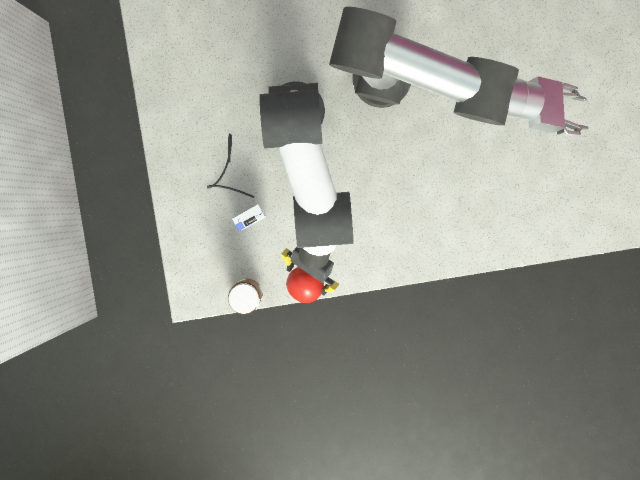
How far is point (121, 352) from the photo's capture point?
3964 mm

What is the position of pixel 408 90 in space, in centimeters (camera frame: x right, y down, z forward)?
(19.5, -32.9, 297.0)

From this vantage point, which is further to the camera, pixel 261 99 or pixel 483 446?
pixel 483 446

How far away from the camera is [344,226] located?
2466mm

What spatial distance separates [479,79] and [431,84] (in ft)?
0.302

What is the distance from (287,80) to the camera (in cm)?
300.2

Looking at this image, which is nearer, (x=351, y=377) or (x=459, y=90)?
(x=459, y=90)

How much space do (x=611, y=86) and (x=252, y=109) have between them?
2.621 ft

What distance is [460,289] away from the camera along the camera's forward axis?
155.66 inches

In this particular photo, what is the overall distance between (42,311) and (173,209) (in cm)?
47.9

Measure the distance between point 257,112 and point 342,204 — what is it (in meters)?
0.604

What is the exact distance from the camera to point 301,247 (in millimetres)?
2509

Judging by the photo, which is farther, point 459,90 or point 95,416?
point 95,416

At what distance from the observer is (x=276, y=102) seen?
237.3cm

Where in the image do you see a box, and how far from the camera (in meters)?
(249,217), 2.916 meters

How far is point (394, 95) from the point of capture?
2872mm

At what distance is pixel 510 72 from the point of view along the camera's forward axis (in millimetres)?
2509

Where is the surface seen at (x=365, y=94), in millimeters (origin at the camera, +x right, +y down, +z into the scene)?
(97, -310, 2879)
